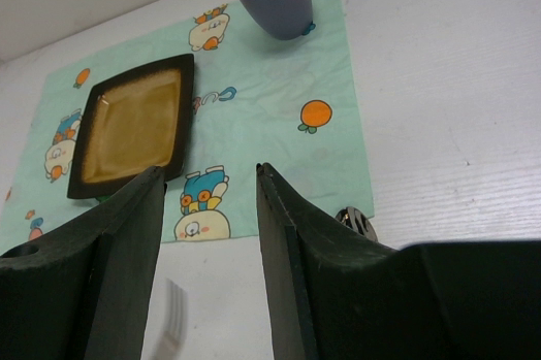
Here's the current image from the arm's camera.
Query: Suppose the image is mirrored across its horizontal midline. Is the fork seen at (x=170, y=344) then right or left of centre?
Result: Left
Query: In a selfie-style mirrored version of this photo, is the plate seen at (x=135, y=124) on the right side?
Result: Yes
